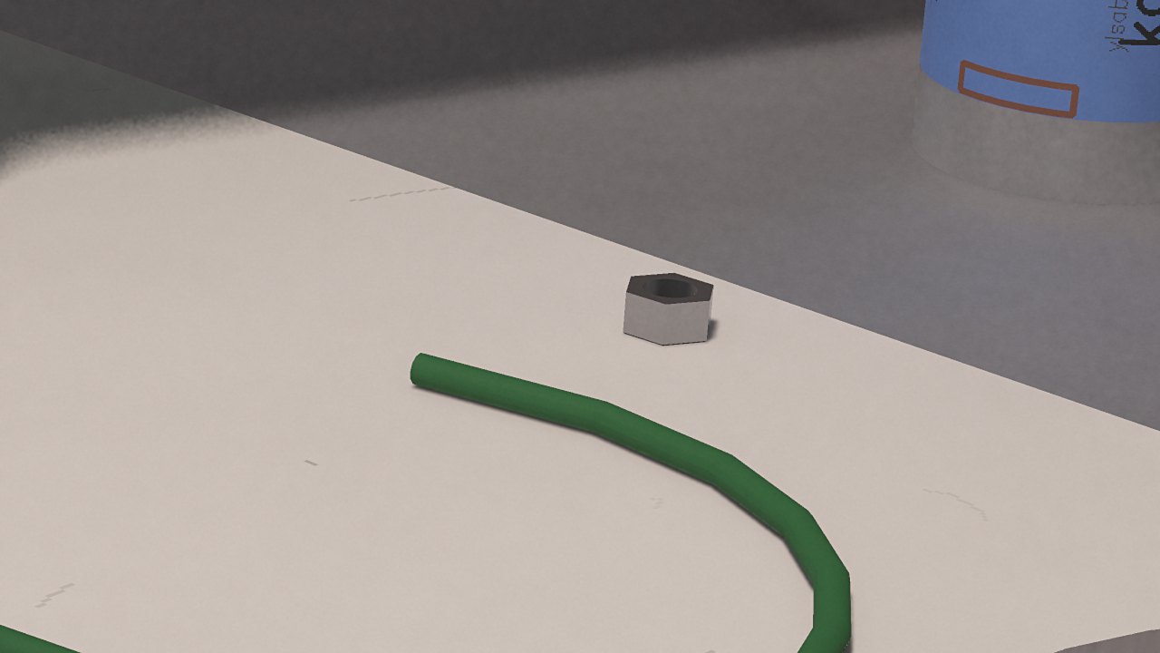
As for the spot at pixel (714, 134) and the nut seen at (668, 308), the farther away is the spot at pixel (714, 134).
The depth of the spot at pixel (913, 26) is seventy-three centimetres.
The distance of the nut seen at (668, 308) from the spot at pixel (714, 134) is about eleven centimetres.
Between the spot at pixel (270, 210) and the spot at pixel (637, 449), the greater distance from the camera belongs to the spot at pixel (270, 210).
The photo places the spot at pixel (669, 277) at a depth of fifty-five centimetres.
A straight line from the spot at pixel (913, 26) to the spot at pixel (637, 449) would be twenty-five centimetres long.
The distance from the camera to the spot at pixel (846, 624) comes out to forty-four centimetres.
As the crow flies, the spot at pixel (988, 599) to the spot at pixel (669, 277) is eleven centimetres.
